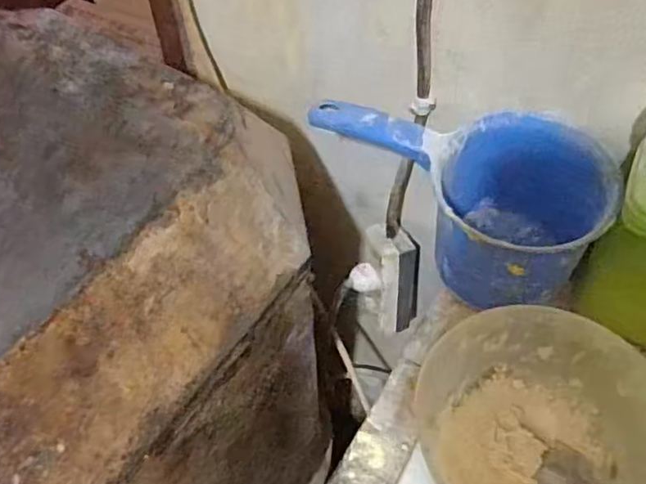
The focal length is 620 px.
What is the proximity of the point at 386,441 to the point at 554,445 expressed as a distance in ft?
0.411

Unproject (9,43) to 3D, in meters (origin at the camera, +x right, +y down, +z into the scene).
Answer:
(-0.264, -0.167, 0.525)

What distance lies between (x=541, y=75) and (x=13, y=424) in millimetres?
447

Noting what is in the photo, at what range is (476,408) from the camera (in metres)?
0.454

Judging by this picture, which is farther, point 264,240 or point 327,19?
point 327,19

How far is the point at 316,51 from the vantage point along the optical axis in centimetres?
59.4

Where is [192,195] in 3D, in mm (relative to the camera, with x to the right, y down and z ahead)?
(-93, -33, 442)

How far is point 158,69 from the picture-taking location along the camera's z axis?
1.679ft

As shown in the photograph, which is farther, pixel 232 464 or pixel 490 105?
pixel 232 464

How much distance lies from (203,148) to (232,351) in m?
0.155

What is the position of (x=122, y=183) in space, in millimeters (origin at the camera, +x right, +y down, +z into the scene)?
(-142, -41, 440)

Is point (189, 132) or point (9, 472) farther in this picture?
point (189, 132)

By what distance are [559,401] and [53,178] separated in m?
0.401

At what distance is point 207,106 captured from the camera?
1.581 feet

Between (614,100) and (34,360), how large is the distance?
0.438m

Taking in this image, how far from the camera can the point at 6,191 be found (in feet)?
1.425

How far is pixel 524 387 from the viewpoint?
0.462 m

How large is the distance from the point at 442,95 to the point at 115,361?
35.0cm

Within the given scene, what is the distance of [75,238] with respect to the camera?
0.409 m

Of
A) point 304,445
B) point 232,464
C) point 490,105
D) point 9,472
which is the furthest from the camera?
point 304,445

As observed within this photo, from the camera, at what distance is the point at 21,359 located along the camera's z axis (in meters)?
0.369

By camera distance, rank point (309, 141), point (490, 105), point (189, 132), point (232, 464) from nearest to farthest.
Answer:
point (189, 132)
point (490, 105)
point (232, 464)
point (309, 141)

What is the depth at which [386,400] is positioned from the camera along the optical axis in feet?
1.641
